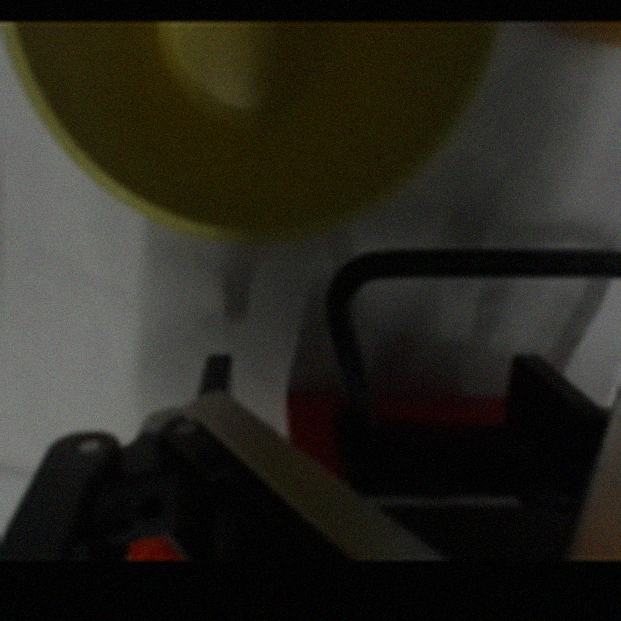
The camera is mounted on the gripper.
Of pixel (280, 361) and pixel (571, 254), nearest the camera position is pixel (571, 254).
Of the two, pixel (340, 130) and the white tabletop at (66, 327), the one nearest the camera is pixel (340, 130).
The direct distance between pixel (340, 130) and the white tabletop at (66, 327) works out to 11.9cm.
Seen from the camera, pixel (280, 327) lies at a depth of 18.9cm.
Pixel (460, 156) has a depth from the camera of 17.2cm.
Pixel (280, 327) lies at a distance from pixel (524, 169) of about 9.8cm.
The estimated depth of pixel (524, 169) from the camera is 17.6cm.
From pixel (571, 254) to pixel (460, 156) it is 4.6cm.
